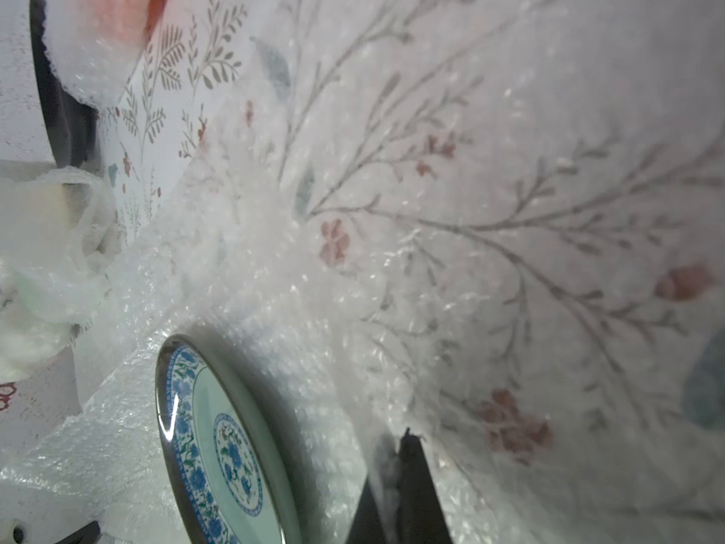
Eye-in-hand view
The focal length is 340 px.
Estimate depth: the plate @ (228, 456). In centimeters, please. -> About 19.2 centimeters.
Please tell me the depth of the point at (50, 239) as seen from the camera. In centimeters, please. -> 32.1 centimeters.
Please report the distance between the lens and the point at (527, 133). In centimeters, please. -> Its depth is about 7.1 centimeters.
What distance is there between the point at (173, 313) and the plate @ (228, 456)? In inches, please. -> 4.3 inches
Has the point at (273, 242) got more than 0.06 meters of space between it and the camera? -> yes
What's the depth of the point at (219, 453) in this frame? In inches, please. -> Somewhere near 7.8 inches.
